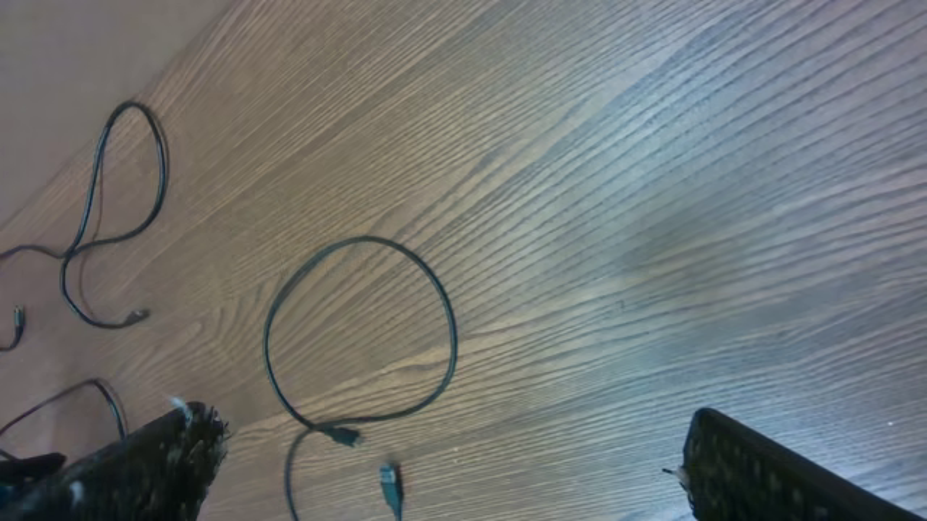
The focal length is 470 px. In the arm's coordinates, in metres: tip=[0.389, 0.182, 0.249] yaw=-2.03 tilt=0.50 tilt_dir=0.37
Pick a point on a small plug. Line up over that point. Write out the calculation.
Small plug: pixel (391, 478)
Going straight down, the gripper lands at: (597, 275)
Gap right in the picture ≈ -0.165 m
Gap up in the picture ≈ -0.186 m
Picture right, in the arm's axes = (cos(yaw), sin(yaw)) = (cos(-2.03), sin(-2.03)) = (-0.443, -0.896)
Picture up, in the arm's axes = (-sin(yaw), cos(yaw)) = (0.896, -0.443)
Move = gap right × picture right + gap up × picture up = -0.165 × (-0.443, -0.896) + (-0.186) × (0.896, -0.443) = (-0.094, 0.230) m
Target = tip + move = (0.389, 0.182) + (-0.094, 0.230) = (0.295, 0.412) m
Distance to move = √((-0.094)² + 0.230²) = 0.248 m
Lined up to begin with (within 0.02 m)? 0.248 ≥ 0.02, so no
